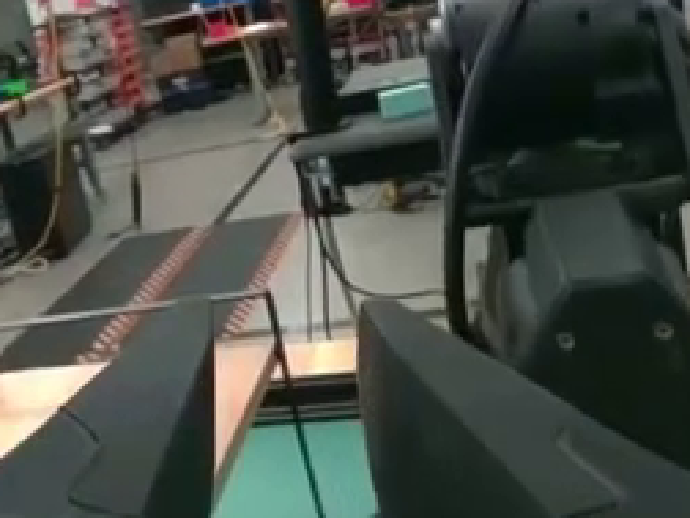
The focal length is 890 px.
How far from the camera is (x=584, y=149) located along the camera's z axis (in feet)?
0.932

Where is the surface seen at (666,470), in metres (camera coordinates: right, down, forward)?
(0.023, 0.015, 0.070)

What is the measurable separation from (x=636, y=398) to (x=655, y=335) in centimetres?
1.7

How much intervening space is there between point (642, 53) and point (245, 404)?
28.6cm

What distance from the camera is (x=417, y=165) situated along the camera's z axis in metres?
1.059

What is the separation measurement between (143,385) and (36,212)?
4.479m

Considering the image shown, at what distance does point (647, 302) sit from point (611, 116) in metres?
0.074

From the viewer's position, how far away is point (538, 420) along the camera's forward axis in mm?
77

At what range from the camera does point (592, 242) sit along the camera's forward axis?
0.817ft

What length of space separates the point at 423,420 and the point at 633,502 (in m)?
0.024

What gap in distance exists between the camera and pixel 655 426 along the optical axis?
0.797 ft

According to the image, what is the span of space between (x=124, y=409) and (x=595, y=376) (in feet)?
0.603

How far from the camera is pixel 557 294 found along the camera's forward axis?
0.235m

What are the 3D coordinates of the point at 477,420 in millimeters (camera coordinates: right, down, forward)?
(10, 13, 77)

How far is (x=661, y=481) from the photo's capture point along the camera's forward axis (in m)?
0.069

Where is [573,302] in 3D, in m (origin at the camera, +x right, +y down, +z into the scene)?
(0.055, 0.010, 0.234)

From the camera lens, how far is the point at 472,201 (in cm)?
28.6

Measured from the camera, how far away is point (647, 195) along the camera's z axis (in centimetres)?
27.5
